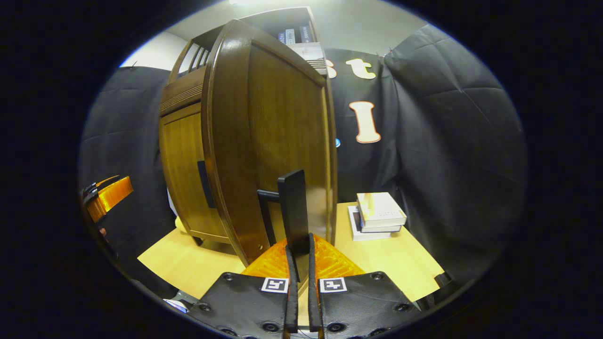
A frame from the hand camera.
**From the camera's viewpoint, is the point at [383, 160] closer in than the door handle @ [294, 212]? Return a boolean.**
false

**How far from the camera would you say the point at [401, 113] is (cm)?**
roughly 79.5cm

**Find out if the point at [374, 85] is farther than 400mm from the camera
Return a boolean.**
true

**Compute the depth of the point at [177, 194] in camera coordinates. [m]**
roughly 0.384m

